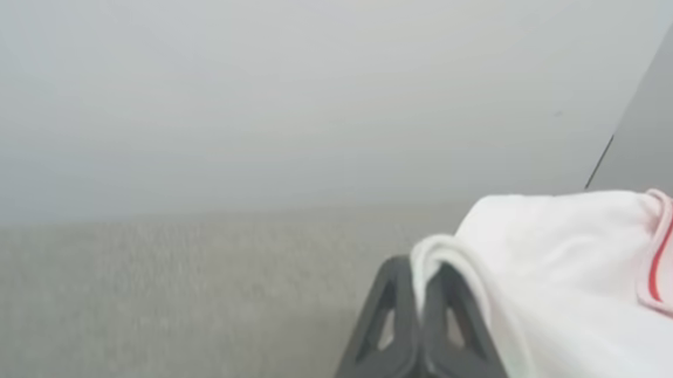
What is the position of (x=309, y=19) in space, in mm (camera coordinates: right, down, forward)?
(-20, -137, 465)

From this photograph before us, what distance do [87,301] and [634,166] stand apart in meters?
0.602

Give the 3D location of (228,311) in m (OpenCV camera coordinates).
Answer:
(-0.052, 0.061, 0.298)

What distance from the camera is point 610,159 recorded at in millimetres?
632

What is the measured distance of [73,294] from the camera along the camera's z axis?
0.302 meters

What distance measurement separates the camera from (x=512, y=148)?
0.588 metres

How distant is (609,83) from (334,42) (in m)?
0.296

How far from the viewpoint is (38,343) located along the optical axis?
27.6 centimetres

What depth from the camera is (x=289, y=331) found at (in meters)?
0.290

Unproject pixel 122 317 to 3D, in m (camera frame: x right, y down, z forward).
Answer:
(-0.101, 0.061, 0.292)

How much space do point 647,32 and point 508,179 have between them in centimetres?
20.9

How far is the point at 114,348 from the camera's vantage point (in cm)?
27.7

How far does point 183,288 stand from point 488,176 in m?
0.388

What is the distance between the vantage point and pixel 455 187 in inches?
23.80

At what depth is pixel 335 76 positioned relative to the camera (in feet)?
1.639

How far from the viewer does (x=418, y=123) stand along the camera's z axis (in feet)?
1.790

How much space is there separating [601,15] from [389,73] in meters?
0.212
